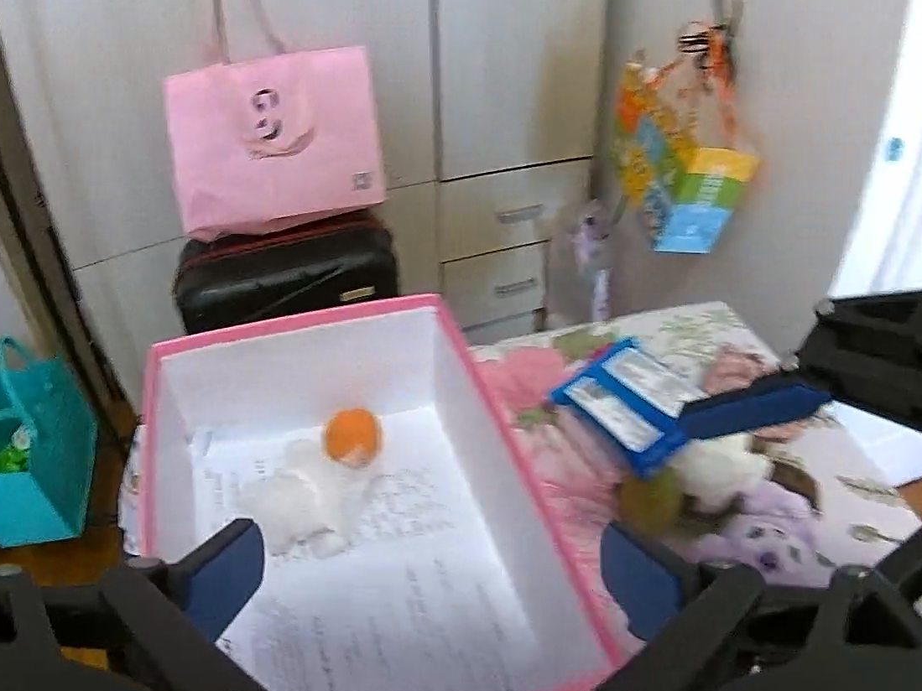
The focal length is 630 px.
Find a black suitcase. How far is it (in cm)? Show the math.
Location: (284, 277)
Endpoints: (172, 290), (395, 249)
Span in the image = √((395 − 172)² + (290 − 249)²) = 227 px
Actual span ≈ 35.9 cm
Depth = focal length × actual span / span in the image = 630 × 35.9 / 227 = 99.6 cm
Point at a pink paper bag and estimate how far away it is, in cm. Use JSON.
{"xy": [273, 142], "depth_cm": 88.0}
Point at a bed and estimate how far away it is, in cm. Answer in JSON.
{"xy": [863, 495], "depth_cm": 43.1}
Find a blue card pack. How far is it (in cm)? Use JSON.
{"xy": [625, 402], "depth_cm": 44.1}
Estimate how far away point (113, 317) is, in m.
1.09
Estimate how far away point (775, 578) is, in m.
0.35
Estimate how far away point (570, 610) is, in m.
0.30
